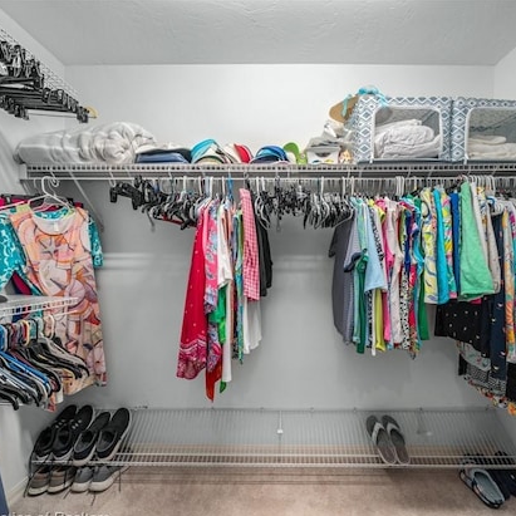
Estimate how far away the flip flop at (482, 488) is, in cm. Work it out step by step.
Edges: (464, 467), (500, 507)
True size across the line of sight ≈ 30.2 cm
Size in the image = √((500 - 464)² + (507 - 467)²) = 54 px
Focal length ≈ 300 px
Distance = focal length · true size / size in the image = 300 · 30.2 / 54 = 167.8 cm
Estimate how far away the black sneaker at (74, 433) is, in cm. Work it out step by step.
Edges: (87, 404), (54, 462)
True size across the line of sight ≈ 39.1 cm
Size in the image = √((87 - 54)² + (462 - 404)²) = 67 px
Distance = focal length · true size / size in the image = 300 · 39.1 / 67 = 175.1 cm
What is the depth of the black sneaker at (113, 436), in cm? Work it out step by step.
Edges: (125, 407), (102, 460)
True size across the line of sight ≈ 34.9 cm
Size in the image = √((125 - 102)² + (460 - 407)²) = 58 px
Distance = focal length · true size / size in the image = 300 · 34.9 / 58 = 180.5 cm
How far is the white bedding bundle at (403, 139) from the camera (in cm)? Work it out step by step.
Edges: (373, 140), (442, 138)
True size across the line of sight ≈ 35.8 cm
Size in the image = √((442 - 373)² + (140 - 138)²) = 69 px
Distance = focal length · true size / size in the image = 300 · 35.8 / 69 = 155.7 cm
